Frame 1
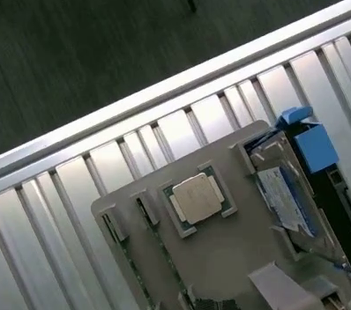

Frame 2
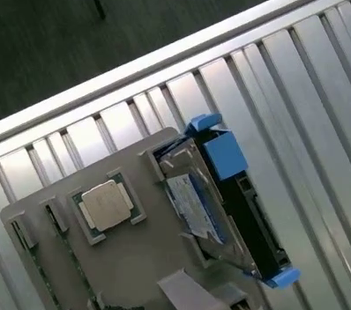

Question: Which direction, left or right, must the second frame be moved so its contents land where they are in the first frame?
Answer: right

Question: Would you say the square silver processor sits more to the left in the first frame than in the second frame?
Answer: no

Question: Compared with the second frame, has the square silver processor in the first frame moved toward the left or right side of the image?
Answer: right

